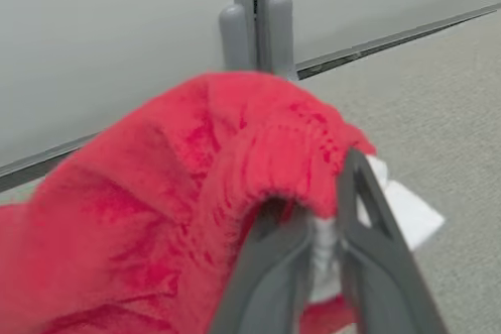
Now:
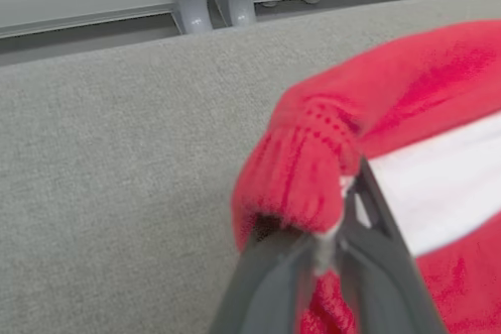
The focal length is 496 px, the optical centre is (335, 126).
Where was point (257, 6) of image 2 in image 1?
[301, 73]
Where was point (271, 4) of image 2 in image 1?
[316, 68]
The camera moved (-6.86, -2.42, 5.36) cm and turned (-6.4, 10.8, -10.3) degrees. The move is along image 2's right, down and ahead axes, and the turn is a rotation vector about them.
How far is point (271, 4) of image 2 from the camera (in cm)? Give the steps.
Match in image 1: (316, 68)
Lens distortion: small
Without the rotation = (316, 68) rotated by (6.4, -10.8, 10.3) degrees = (236, -2)
Parallax in x = 236 − 271 = -35 px
Pixels from centre = 236 − 335 = -99 px
Depth = (focal length × move right − pixels from centre × move ahead) ÷ parallax = (496 × (-6.86) − (-99) × 5.36) ÷ (-35) = (-3402.56 − (-530.64)) ÷ (-35) = -2871.92 ÷ (-35) = 82.1 cm
